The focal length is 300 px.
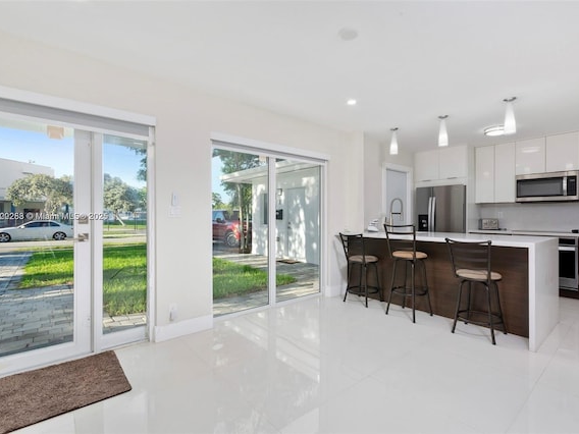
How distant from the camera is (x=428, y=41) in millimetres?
2223

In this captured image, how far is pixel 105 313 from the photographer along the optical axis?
9.36 ft

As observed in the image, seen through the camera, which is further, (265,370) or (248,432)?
(265,370)

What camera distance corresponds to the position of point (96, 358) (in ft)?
8.60

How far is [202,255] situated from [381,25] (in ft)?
8.74

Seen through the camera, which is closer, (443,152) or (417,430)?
(417,430)

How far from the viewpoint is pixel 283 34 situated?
221 cm

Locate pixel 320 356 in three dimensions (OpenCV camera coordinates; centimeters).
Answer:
(28, 121, 259)

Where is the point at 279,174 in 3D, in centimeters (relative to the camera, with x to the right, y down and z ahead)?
(-12, -58, 413)

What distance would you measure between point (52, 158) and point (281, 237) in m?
2.62

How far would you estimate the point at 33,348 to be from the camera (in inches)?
99.9

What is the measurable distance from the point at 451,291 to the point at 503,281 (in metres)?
0.57

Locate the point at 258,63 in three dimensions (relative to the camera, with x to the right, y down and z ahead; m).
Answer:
(-0.27, -1.35, 2.64)

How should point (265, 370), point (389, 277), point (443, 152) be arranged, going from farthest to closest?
point (443, 152), point (389, 277), point (265, 370)

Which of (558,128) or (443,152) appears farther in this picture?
(443,152)

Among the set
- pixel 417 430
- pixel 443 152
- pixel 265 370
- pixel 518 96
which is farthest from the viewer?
pixel 443 152

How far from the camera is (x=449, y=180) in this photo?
5400 millimetres

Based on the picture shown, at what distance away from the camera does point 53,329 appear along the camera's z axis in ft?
8.67

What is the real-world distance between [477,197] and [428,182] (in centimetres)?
90

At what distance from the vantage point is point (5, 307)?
2493 mm

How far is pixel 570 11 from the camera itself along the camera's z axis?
186 cm

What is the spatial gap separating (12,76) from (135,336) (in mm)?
2377

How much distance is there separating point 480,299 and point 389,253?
3.75ft
